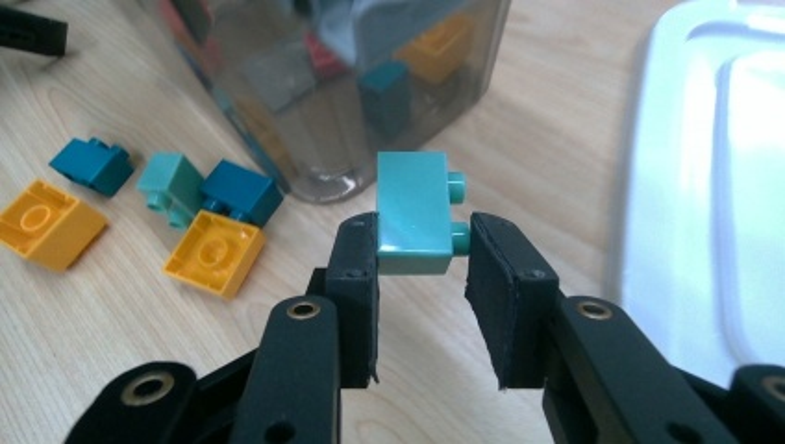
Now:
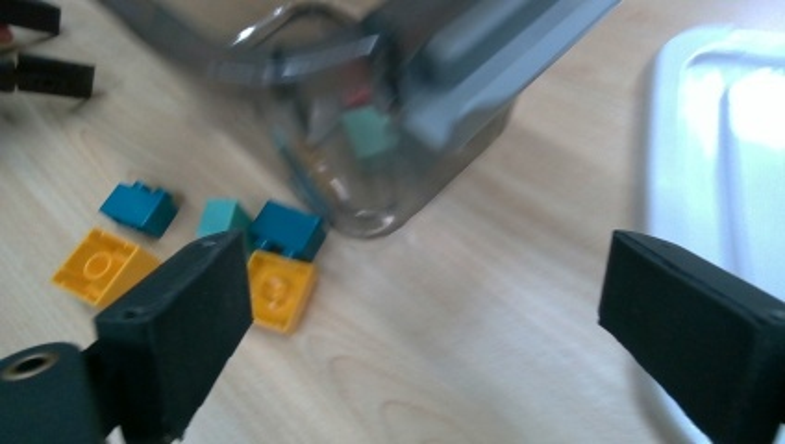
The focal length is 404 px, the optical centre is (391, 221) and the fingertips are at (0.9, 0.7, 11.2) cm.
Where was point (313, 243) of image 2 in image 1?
[264, 206]
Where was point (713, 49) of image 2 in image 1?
[715, 19]
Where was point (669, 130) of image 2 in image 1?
[659, 101]
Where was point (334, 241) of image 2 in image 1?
[289, 205]
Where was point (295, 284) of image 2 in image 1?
[238, 248]
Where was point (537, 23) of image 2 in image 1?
out of view
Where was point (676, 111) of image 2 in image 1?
[669, 84]
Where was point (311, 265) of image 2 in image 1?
[259, 229]
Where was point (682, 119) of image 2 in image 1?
[675, 92]
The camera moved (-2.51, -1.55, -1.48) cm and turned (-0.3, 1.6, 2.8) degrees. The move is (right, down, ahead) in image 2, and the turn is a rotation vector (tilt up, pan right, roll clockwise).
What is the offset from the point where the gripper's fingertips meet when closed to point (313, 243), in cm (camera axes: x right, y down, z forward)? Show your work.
Match in image 1: (264, 206)
Lens distortion: small
With the camera's turn undone = (264, 206) rotated by (0.3, -1.6, -2.8) degrees = (251, 210)
Shift in x = 251 − 313 = -62 px
Pixels from centre = 251 − 391 = -140 px
Depth = (focal length × move right − pixels from centre × move ahead) ÷ shift = (404 × (-2.51) − (-140) × (-1.48)) ÷ (-62) = (-1014.04 − 207.2) ÷ (-62) = -1221.24 ÷ (-62) = 19.7 cm
Right of the camera = (x − centre x) × depth ÷ focal length = (313 − 391) × 19.7 ÷ 404 = -3.8 cm
Down from the camera = (y − centre y) × depth ÷ focal length = (243 − 221) × 19.7 ÷ 404 = 1.1 cm
From the fingertips = (right, down, depth) − fingertips = (-3.8, 1.1, 19.7) − (0.9, 0.7, 11.2) = (-4.7, 0.4, 8.5) cm
Would closing now pinch that exact spot? no
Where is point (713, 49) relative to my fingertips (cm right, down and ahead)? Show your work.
Match in image 1: (715, 19)
Lens distortion: small
With the camera's turn undone = (715, 19) rotated by (0.3, -1.6, -2.8) degrees = (688, 6)
Shift in y = 6 − 49 = -43 px
Pixels from centre = 6 − 221 = -215 px
Depth = (focal length × move down − pixels from centre × move ahead) ÷ shift = (404 × (-1.55) − (-215) × (-1.48)) ÷ (-43) = (-626.2 − 318.2) ÷ (-43) = -944.4 ÷ (-43) = 22.0 cm
Right of the camera ≈ 17.7 cm
Down from the camera ≈ -9.5 cm
From the fingertips = (right, down, depth) − fingertips = (17.7, -9.5, 22.0) − (0.9, 0.7, 11.2) = (16.8, -10.2, 10.8) cm
Would closing now pinch that exact spot? no
